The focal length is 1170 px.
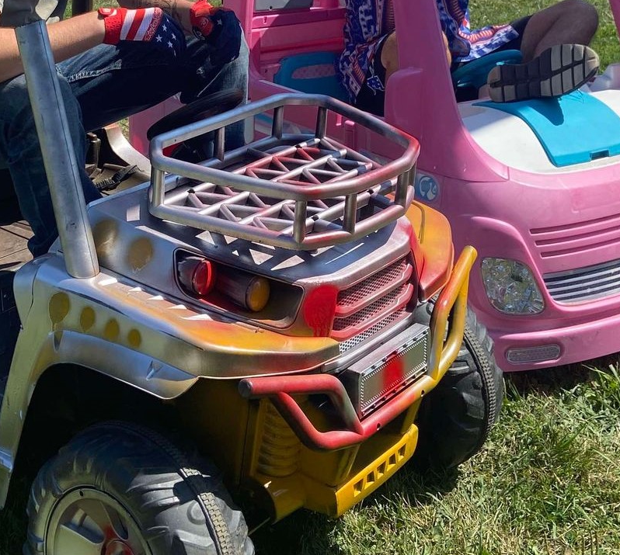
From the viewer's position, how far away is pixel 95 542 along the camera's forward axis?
257 centimetres

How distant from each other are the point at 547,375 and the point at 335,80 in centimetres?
148

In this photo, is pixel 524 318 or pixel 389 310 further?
pixel 524 318

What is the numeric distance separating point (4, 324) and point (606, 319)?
1.91 metres

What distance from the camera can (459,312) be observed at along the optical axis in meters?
2.89

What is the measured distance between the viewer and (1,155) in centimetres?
273

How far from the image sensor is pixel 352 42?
431 cm

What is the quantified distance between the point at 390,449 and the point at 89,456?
70 centimetres

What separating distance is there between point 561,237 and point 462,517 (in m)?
0.96

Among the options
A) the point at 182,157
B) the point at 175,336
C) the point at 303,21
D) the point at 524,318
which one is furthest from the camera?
the point at 303,21

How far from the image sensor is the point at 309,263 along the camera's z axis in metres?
2.45

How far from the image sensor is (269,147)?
2.89 m

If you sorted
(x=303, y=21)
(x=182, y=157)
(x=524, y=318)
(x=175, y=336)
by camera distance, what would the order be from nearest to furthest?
(x=175, y=336) → (x=182, y=157) → (x=524, y=318) → (x=303, y=21)

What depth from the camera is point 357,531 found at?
319 cm

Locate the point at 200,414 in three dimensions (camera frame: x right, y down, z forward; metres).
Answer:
(-0.25, 0.31, 2.64)

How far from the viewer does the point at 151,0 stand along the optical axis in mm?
3281

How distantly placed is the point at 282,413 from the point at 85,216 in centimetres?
60

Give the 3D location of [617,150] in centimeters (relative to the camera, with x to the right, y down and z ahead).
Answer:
(102, -43, 394)

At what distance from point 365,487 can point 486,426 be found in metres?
0.72

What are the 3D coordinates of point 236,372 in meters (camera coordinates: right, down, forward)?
(-0.14, 0.18, 2.29)

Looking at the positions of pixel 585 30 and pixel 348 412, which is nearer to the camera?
pixel 348 412

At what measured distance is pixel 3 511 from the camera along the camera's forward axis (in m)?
3.16
